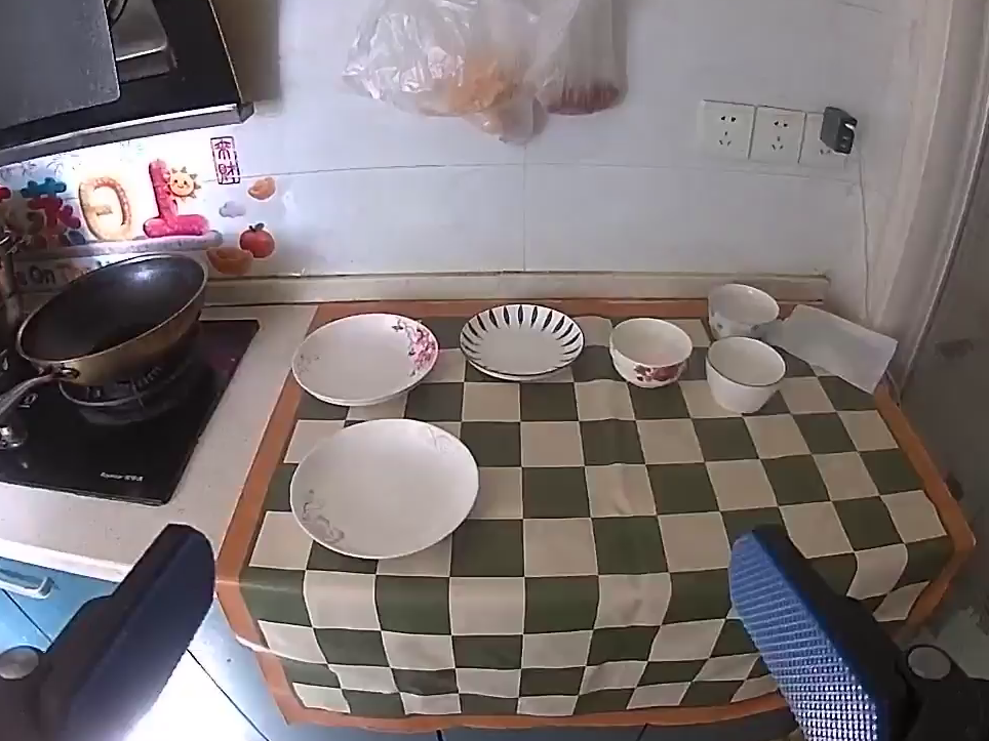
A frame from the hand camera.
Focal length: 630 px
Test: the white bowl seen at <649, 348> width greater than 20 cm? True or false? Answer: false
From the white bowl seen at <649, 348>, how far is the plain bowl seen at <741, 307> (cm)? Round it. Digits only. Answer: 18
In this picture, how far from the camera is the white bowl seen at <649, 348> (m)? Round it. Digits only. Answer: 0.86
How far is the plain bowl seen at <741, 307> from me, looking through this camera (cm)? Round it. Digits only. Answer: 90
